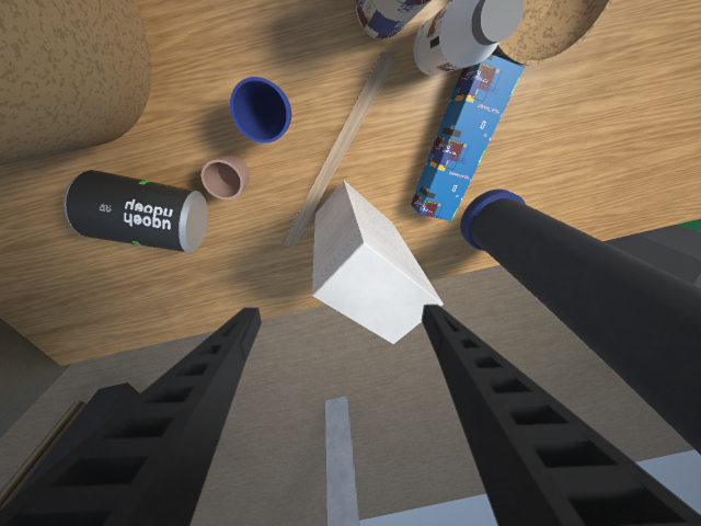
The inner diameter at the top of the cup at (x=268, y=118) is 1.8 in.
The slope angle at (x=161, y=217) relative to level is 25°.
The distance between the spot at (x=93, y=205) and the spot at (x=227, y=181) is 5.1 in.
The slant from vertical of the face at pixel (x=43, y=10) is 1°.
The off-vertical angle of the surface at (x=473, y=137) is 90°.
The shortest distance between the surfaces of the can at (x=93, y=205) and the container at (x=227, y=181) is 0.7 in.
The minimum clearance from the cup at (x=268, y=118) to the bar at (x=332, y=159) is 2.2 in.
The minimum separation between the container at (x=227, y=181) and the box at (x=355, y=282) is 3.6 in.
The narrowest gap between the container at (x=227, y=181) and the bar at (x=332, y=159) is 2.8 in.
